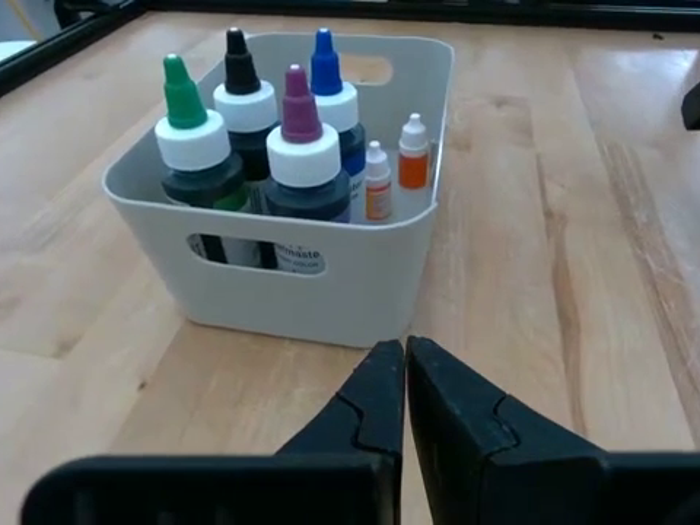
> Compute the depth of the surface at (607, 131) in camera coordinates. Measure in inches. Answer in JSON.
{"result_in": 14.7}
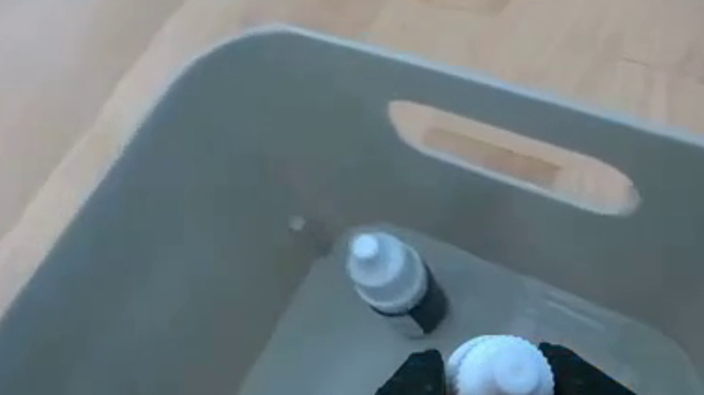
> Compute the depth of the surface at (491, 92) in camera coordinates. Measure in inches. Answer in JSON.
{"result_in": 4.3}
